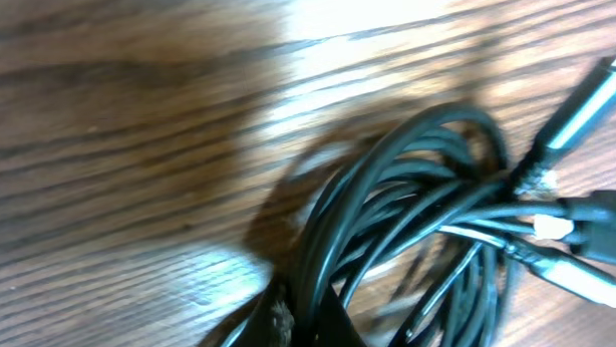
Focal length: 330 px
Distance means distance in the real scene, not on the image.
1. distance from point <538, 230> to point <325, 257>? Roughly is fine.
~63 mm
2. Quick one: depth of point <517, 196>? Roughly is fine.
~95 mm
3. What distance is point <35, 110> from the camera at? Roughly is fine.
~71 mm
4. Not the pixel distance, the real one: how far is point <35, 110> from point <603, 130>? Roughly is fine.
~184 mm
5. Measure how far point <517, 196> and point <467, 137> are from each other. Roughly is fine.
~23 mm
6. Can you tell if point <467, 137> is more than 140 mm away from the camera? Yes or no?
no
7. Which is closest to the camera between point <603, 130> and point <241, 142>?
point <241, 142>
